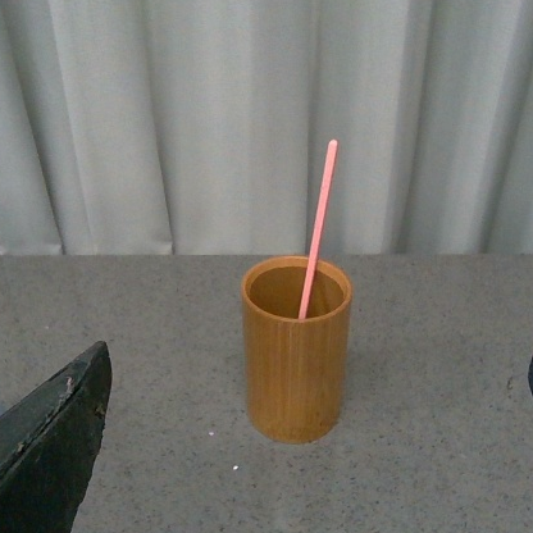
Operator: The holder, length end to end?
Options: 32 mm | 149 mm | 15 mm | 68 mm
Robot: 149 mm
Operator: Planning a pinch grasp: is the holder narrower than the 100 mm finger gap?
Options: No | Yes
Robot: Yes
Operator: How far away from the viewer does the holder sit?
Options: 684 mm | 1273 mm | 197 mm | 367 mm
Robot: 367 mm
